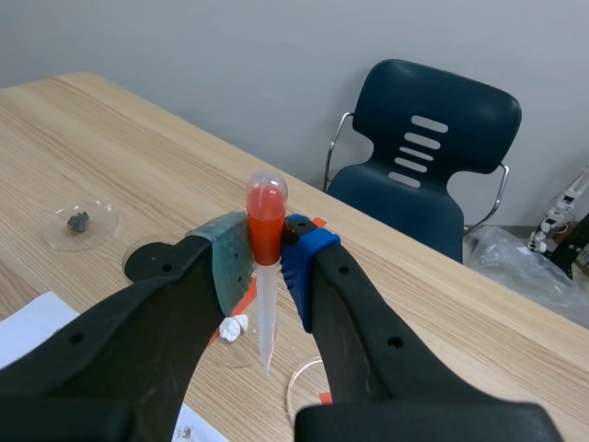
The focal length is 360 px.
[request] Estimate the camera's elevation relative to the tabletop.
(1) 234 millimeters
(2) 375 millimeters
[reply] 2
